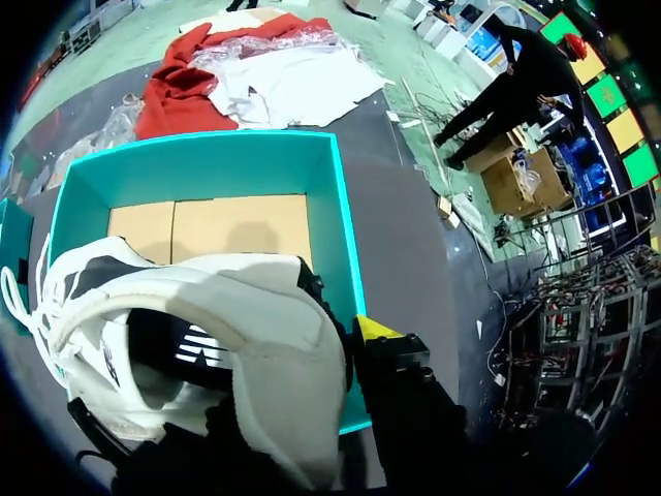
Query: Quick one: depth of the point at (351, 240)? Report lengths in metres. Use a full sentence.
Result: The estimated depth of the point at (351, 240) from the camera is 0.192 metres.
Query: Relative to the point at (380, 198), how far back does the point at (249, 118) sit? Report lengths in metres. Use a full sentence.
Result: Measured from the camera, the point at (249, 118) sits behind the point at (380, 198) by 0.790 metres.
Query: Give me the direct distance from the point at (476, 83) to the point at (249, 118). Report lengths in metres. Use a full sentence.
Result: The point at (476, 83) and the point at (249, 118) sit about 4.796 metres from each other.
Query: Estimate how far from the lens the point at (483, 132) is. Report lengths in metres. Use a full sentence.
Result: Along the camera's viewing axis, the point at (483, 132) is 1.280 metres out.
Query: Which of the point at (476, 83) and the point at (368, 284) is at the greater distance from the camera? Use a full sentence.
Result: Comparing the point at (476, 83) with the point at (368, 284), the object at greater depth is the point at (476, 83).
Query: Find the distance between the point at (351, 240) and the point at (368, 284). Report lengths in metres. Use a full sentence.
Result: From the point at (351, 240) to the point at (368, 284) it is 0.166 metres.
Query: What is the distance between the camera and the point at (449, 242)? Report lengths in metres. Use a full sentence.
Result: Along the camera's viewing axis, the point at (449, 242) is 1.452 metres out.
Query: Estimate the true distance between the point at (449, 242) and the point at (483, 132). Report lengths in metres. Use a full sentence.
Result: The point at (483, 132) lies at a distance from the point at (449, 242) of about 0.931 metres.
